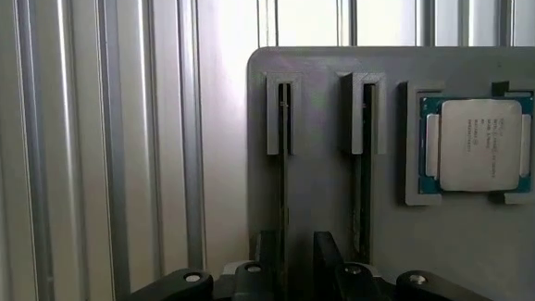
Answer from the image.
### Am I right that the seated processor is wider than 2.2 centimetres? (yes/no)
yes

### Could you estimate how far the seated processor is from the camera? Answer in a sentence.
Measured from the camera, the seated processor is 16.6 centimetres away.

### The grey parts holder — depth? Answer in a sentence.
The range from the camera to the grey parts holder is 17.7 centimetres.

